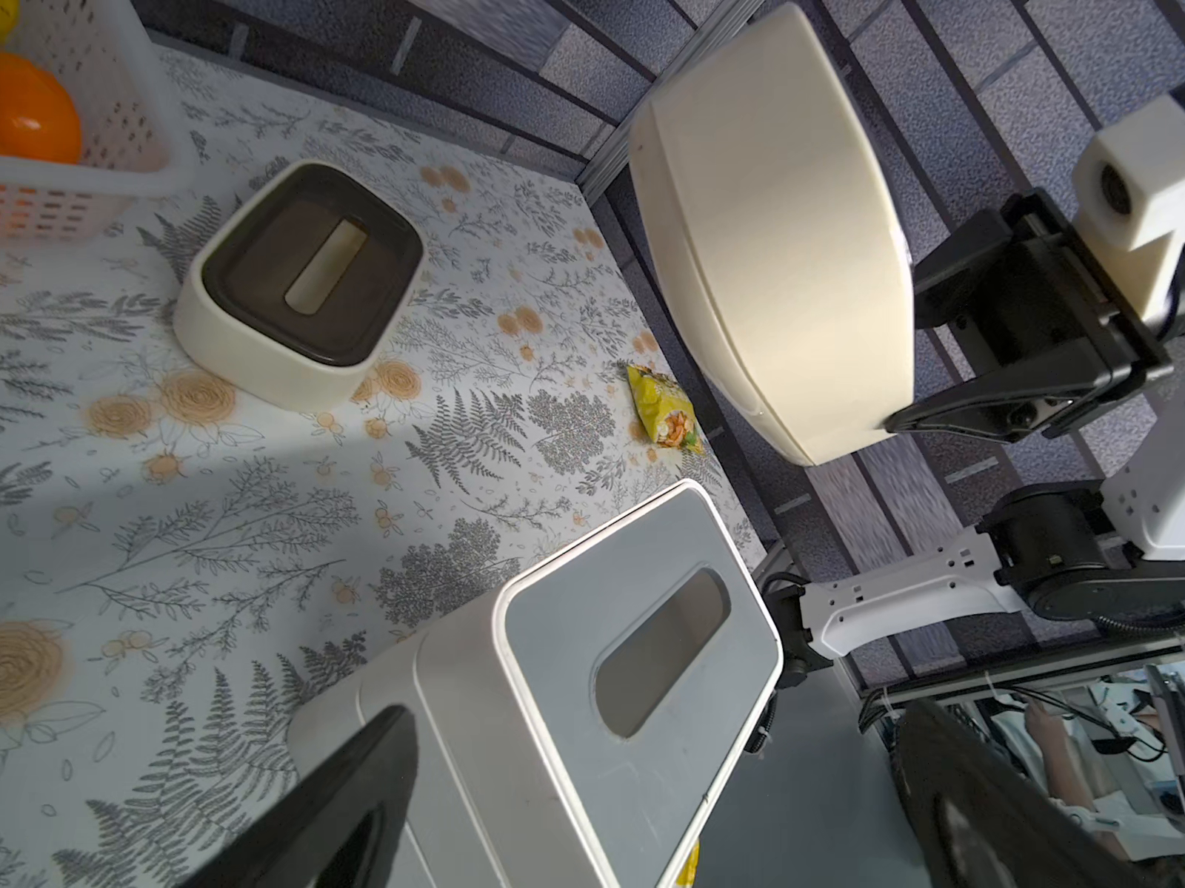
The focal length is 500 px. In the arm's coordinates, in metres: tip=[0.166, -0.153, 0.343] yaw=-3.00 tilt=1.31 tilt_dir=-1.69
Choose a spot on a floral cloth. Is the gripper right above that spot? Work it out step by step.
Floral cloth: pixel (188, 547)
Spot straight below the gripper: (238, 853)
Offset right in the image ≈ -0.095 m
Offset up in the image ≈ 0.136 m
Image right, in the arm's axes = (cos(yaw), sin(yaw)) = (cos(-3.00), sin(-3.00)) = (-0.990, -0.141)
Image up, in the arm's axes = (-sin(yaw), cos(yaw)) = (0.141, -0.990)
Move = offset right × image right + offset up × image up = -0.095 × (-0.990, -0.141) + 0.136 × (0.141, -0.990) = (0.113, -0.121) m
New position = tip + move = (0.166, -0.153) + (0.113, -0.121) = (0.279, -0.274) m
Length of the move = √(0.113² + (-0.121)²) = 0.166 m
Lined up (within 0.02 m)? 0.166 ≥ 0.02, so no
